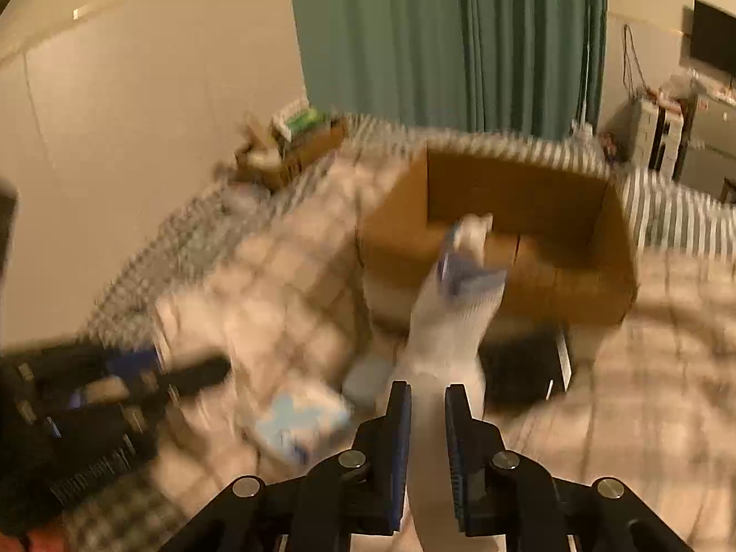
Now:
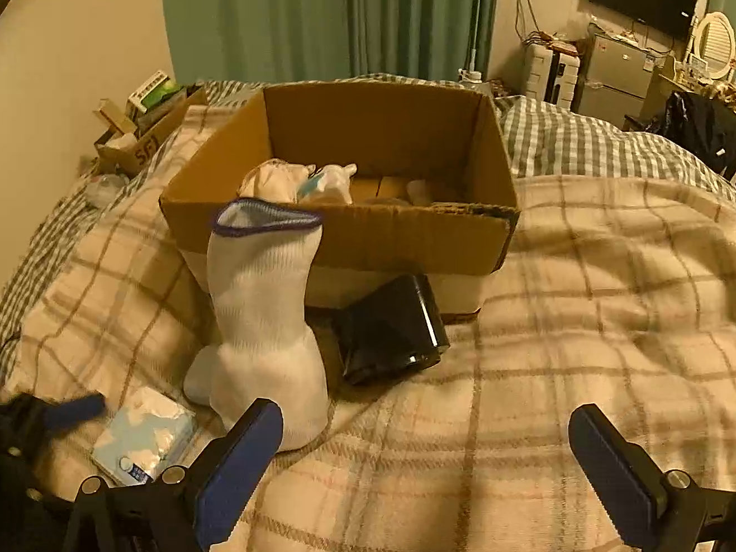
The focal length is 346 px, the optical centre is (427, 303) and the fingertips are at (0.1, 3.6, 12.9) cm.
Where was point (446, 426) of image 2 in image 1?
[569, 442]
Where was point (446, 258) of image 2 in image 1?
[579, 316]
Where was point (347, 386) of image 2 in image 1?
[492, 402]
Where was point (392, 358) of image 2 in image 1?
[534, 388]
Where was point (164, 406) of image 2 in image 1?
[326, 400]
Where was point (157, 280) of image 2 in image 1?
[321, 294]
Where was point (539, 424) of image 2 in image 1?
[634, 448]
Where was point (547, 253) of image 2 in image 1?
[650, 318]
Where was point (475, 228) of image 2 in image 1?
[608, 297]
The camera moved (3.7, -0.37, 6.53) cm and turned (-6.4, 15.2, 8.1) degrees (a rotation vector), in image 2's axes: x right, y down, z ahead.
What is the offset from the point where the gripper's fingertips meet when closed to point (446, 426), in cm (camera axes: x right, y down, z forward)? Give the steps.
In image 1: (569, 442)
Lens distortion: too large to triangulate
Estimated depth ≈ 16.4 cm
Right of the camera ≈ 0.9 cm
Down from the camera ≈ 6.1 cm
From the fingertips = (right, down, depth) − fingertips = (0.9, 6.1, 16.4) − (0.1, 3.6, 12.9) = (0.8, 2.5, 3.5) cm
Would the fingertips close on that exact spot? no
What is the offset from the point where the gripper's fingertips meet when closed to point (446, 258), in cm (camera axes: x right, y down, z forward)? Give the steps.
In image 1: (579, 316)
Lens distortion: too large to triangulate
Estimated depth ≈ 18.9 cm
Right of the camera = (x − centre x) × depth ÷ focal length = (446 − 427) × 18.9 ÷ 346 = 1.0 cm
Down from the camera = (y − centre y) × depth ÷ focal length = (258 − 303) × 18.9 ÷ 346 = -2.5 cm
From the fingertips = (right, down, depth) − fingertips = (1.0, -2.5, 18.9) − (0.1, 3.6, 12.9) = (0.9, -6.1, 6.0) cm
Would the fingertips close on that exact spot? no
